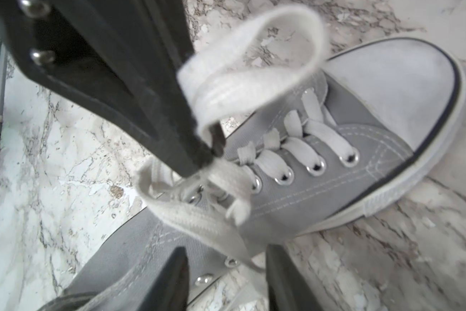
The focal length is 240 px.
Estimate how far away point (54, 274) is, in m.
0.206
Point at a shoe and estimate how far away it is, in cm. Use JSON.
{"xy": [350, 129], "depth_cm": 11.9}
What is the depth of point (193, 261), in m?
0.113
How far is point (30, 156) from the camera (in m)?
0.297
